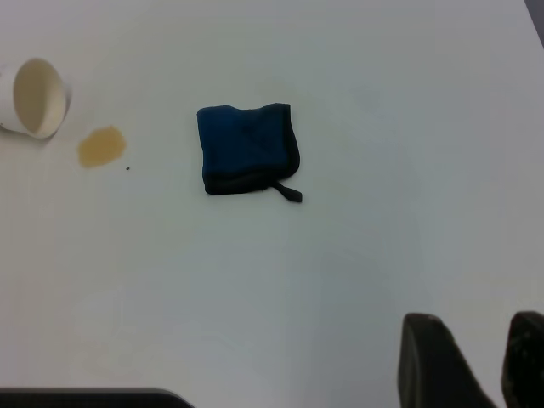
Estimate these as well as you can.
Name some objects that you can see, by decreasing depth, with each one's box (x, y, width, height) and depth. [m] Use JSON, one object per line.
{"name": "white paper cup", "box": [0, 59, 67, 80], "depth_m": 0.604}
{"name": "dark blue folded cloth", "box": [197, 104, 105, 98], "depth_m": 0.573}

